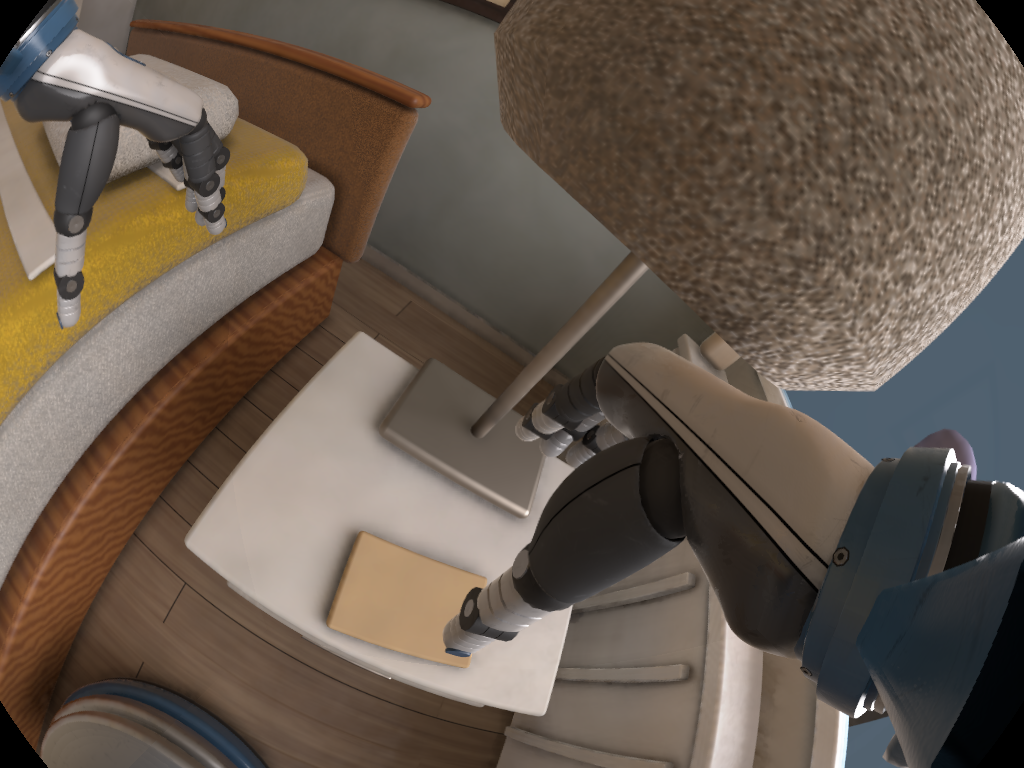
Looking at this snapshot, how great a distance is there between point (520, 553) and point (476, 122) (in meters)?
1.391

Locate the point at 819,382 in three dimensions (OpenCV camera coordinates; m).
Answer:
(0.187, -0.001, 0.165)

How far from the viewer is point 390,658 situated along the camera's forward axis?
32.2 cm

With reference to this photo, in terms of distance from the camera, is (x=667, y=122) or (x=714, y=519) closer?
(x=714, y=519)

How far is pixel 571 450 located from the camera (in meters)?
0.284

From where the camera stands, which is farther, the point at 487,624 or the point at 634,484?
the point at 487,624

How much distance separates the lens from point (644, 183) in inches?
5.02

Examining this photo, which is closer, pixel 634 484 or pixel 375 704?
pixel 634 484

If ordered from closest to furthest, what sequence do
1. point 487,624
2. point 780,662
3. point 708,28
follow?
1. point 708,28
2. point 487,624
3. point 780,662

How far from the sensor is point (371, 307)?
1.426m

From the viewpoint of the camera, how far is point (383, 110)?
2.367 ft

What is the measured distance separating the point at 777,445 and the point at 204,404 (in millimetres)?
1076

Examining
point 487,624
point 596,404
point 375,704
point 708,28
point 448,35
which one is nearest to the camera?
point 708,28

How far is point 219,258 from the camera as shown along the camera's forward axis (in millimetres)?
562

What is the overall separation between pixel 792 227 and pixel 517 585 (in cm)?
17.0

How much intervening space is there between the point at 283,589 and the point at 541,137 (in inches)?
18.76

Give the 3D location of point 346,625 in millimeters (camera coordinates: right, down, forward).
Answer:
(-182, 266, 309)

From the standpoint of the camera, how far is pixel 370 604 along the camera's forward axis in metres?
0.339

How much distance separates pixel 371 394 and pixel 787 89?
56.1 centimetres

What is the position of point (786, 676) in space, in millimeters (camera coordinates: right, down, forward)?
(551, 587, 405)

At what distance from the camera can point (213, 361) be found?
0.670 metres

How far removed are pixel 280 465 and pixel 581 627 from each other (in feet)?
2.644

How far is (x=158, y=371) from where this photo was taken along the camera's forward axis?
531mm
